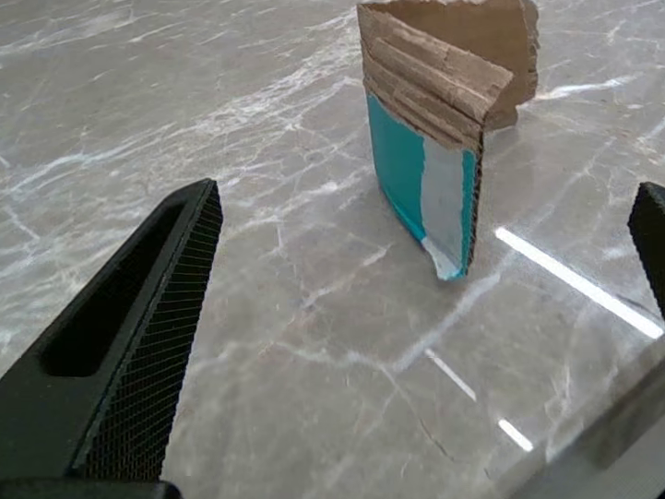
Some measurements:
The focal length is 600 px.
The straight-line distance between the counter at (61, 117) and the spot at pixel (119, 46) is 75 mm.
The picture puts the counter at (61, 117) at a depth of 314 mm.
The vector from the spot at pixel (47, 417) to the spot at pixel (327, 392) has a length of 91 mm.
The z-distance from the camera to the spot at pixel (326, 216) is 209 mm.
